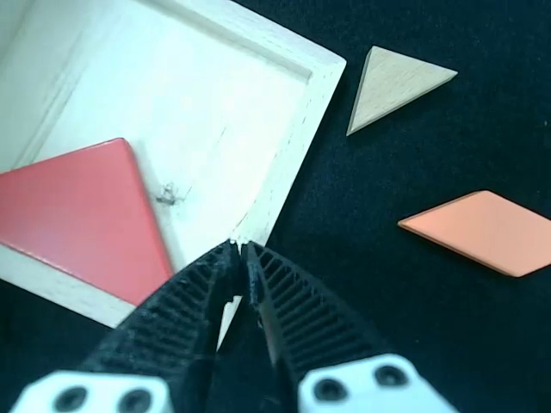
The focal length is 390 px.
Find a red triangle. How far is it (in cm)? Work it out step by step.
Pixel: (78, 216)
Endpoints: (55, 157), (96, 287)
Apparent span = √((96 - 55)² + (287 - 157)²) = 136 px
Physical span ≈ 5.0 cm
Distance = focal length × physical span / apparent span = 390 × 5.0 / 136 = 14.3 cm
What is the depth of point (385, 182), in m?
0.155
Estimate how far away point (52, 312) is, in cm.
14.5
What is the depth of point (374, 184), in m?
0.155
